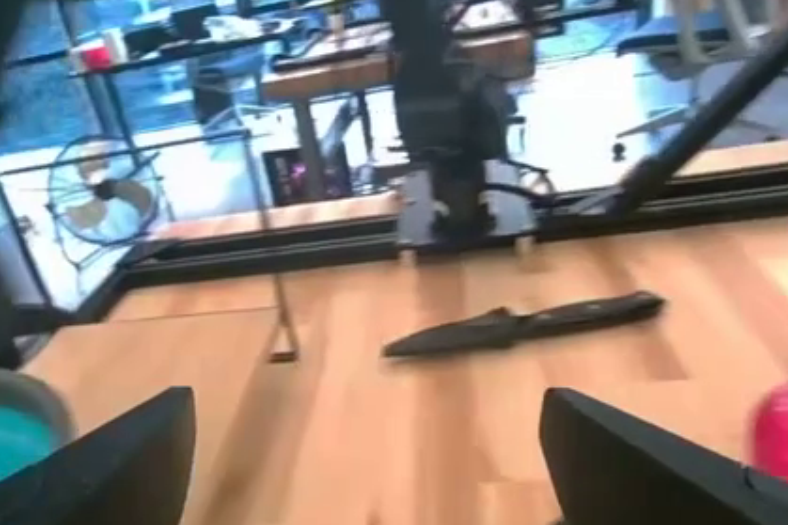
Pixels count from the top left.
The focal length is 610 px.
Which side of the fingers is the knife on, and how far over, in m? right 0.115
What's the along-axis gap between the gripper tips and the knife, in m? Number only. 0.315
